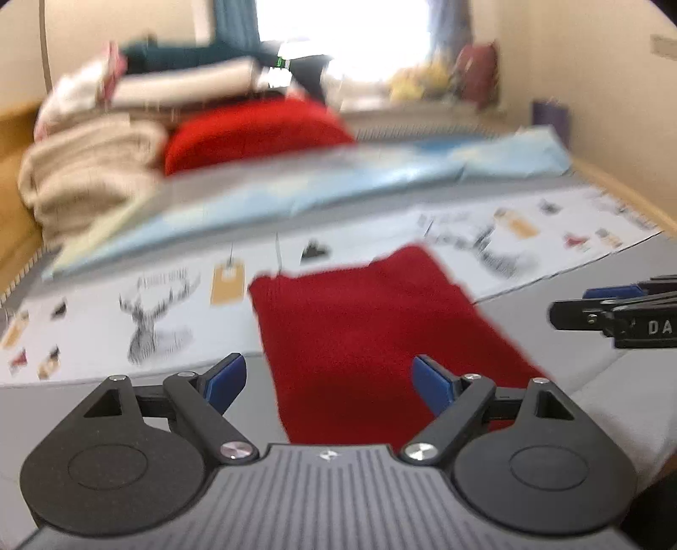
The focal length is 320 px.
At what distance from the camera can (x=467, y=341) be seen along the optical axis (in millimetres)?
277

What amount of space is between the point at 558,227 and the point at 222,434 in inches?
30.38

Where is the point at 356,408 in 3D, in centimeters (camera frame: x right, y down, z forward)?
(2.0, 10.4, 24.9)

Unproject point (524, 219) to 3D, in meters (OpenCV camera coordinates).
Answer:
(0.443, -0.149, 0.617)

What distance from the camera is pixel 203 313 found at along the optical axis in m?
0.483

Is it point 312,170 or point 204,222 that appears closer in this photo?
point 204,222

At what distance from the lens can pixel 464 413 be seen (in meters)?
0.075

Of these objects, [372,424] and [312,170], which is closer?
[372,424]

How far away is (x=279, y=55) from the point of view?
837 millimetres

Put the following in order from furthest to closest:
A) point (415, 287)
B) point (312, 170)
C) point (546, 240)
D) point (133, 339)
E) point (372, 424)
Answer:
1. point (312, 170)
2. point (546, 240)
3. point (133, 339)
4. point (415, 287)
5. point (372, 424)

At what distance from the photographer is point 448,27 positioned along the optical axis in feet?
4.586

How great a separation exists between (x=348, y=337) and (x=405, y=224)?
0.415 metres

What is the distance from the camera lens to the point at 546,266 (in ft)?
1.562

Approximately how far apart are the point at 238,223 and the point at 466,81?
1.428m

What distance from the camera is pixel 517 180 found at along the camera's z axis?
32.02 inches

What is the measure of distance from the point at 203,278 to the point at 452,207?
566mm

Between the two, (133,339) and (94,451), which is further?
(133,339)

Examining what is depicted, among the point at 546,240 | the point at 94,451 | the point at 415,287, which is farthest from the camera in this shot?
the point at 546,240

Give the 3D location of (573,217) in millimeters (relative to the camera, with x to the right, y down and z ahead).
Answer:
(614, -171, 613)

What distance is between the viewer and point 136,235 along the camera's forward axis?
717mm

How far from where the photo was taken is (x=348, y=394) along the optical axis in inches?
10.03

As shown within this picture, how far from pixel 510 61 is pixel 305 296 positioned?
1.688m

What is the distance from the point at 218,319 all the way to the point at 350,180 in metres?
0.548
